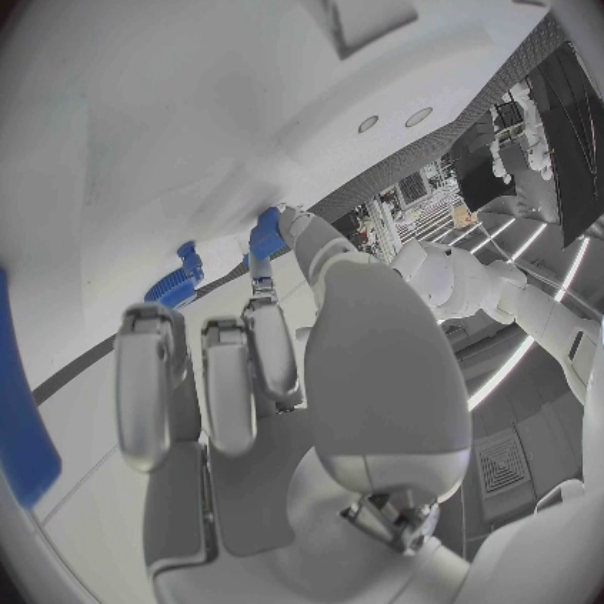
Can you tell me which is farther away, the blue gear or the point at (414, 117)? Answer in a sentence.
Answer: From the camera's viewpoint, the farther of the blue gear and the point at (414, 117) is the blue gear.
